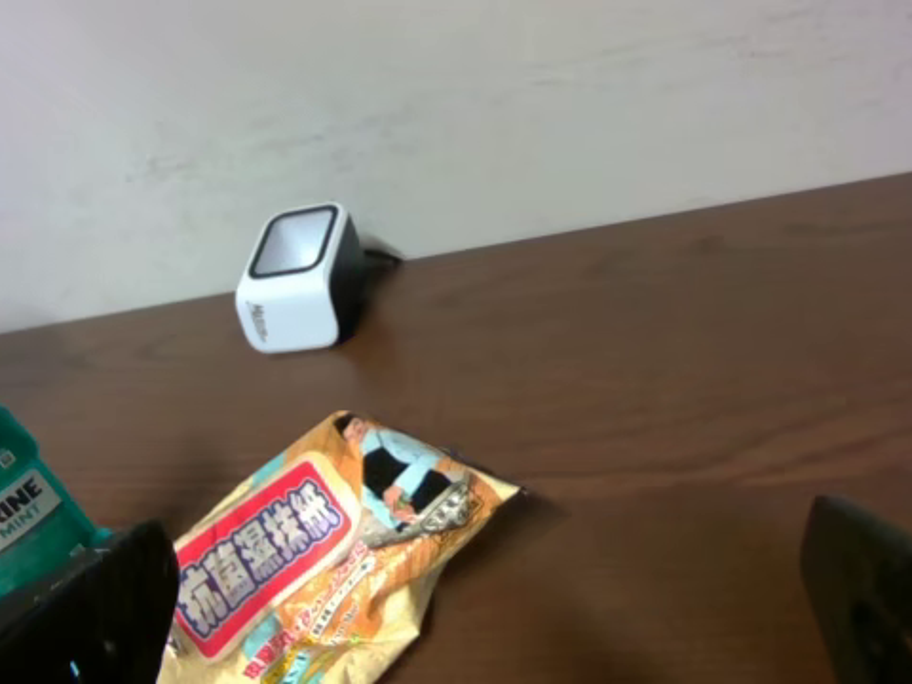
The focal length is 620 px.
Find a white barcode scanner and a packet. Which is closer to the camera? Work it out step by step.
White barcode scanner: pixel (304, 272), depth ≈ 50.3 cm
Packet: pixel (314, 557), depth ≈ 26.3 cm
Compare the depths: 26.3 < 50.3
Closer to the camera: packet
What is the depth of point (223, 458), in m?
0.413
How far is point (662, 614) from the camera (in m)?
0.249
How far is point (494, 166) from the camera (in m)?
0.572
